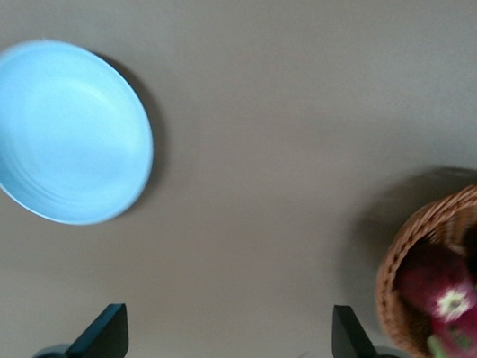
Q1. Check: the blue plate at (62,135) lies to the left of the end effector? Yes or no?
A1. Yes

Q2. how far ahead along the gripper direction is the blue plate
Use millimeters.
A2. 245 millimetres more.

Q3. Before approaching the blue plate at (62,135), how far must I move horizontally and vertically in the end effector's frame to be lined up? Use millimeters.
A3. It's 209 millimetres left and 108 millimetres up.

